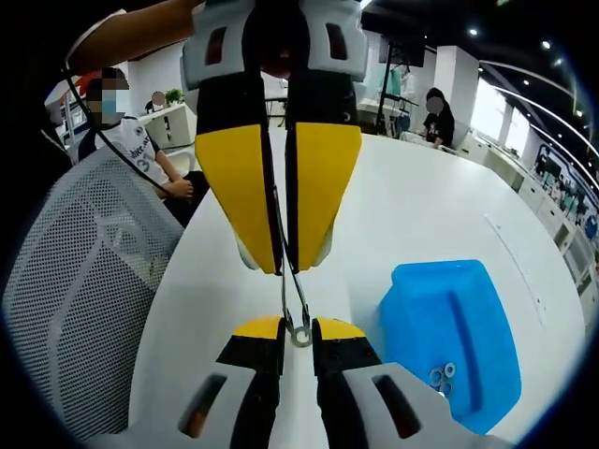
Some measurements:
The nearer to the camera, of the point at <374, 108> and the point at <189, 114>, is the point at <374, 108>.
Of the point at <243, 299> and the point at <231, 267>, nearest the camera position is the point at <243, 299>.
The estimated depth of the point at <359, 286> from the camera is 18.6 centimetres.
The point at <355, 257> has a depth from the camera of 21.4 centimetres.
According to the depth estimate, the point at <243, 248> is 5.8 centimetres from the camera.
